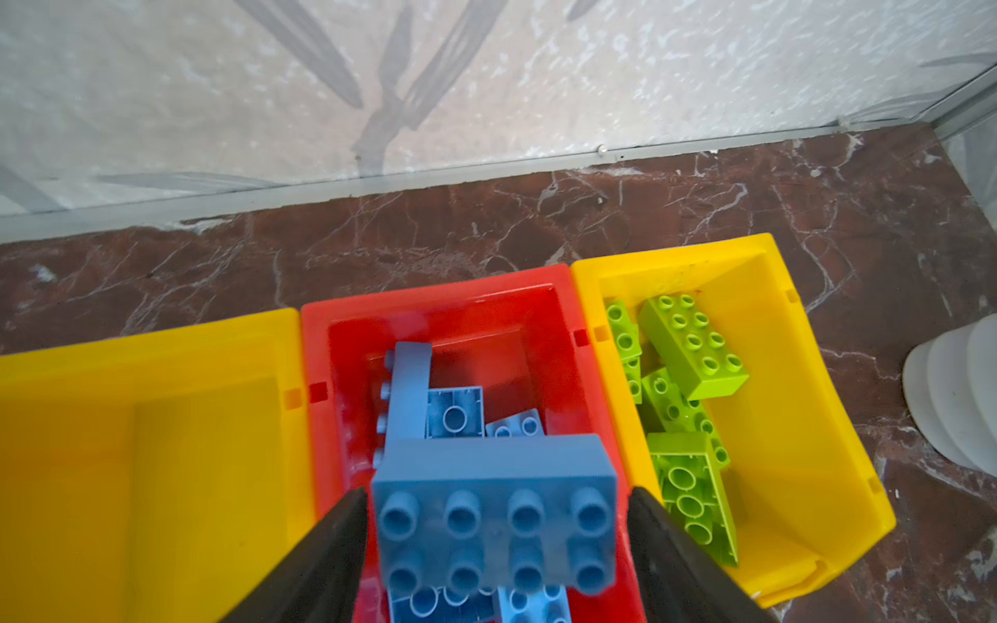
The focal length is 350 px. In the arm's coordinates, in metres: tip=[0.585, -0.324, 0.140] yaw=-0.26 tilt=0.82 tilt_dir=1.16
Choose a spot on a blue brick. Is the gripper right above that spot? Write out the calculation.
Blue brick: at (493, 517)
Spot straight below the gripper: (496, 506)
Offset right in the image ≈ -0.003 m
Offset up in the image ≈ 0.000 m
Image right, in the arm's axes = (cos(yaw), sin(yaw)) = (cos(-0.26), sin(-0.26)) = (0.966, -0.257)
Image up, in the arm's axes = (-sin(yaw), cos(yaw)) = (0.257, 0.966)
Move = offset right × image right + offset up × image up = -0.003 × (0.966, -0.257) + 0.000 × (0.257, 0.966) = (-0.003, 0.001) m
Goal = tip + move = (0.585, -0.324) + (-0.003, 0.001) = (0.582, -0.323) m
Distance to move = √((-0.003)² + 0.001²) = 0.003 m
Lined up (within 0.02 m)? 0.003 < 0.02, so yes
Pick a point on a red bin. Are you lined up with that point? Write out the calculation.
Red bin: at (431, 295)
Spot straight below the gripper: (496, 506)
Offset right in the image ≈ -0.022 m
Offset up in the image ≈ 0.072 m
Image right, in the arm's axes = (cos(yaw), sin(yaw)) = (cos(-0.26), sin(-0.26)) = (0.966, -0.257)
Image up, in the arm's axes = (-sin(yaw), cos(yaw)) = (0.257, 0.966)
Move = offset right × image right + offset up × image up = -0.022 × (0.966, -0.257) + 0.072 × (0.257, 0.966) = (-0.003, 0.075) m
Goal = tip + move = (0.585, -0.324) + (-0.003, 0.075) = (0.582, -0.249) m
Distance to move = √((-0.003)² + 0.075²) = 0.075 m
Lined up (within 0.02 m)? 0.075 ≥ 0.02, so no
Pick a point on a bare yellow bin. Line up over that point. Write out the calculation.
Bare yellow bin: at (161, 346)
Spot straight below the gripper: (496, 506)
Offset right in the image ≈ -0.122 m
Offset up in the image ≈ 0.048 m
Image right, in the arm's axes = (cos(yaw), sin(yaw)) = (cos(-0.26), sin(-0.26)) = (0.966, -0.257)
Image up, in the arm's axes = (-sin(yaw), cos(yaw)) = (0.257, 0.966)
Move = offset right × image right + offset up × image up = -0.122 × (0.966, -0.257) + 0.048 × (0.257, 0.966) = (-0.106, 0.078) m
Goal = tip + move = (0.585, -0.324) + (-0.106, 0.078) = (0.479, -0.246) m
Distance to move = √((-0.106)² + 0.078²) = 0.132 m
Lined up already (within 0.02 m)? 0.132 ≥ 0.02, so no
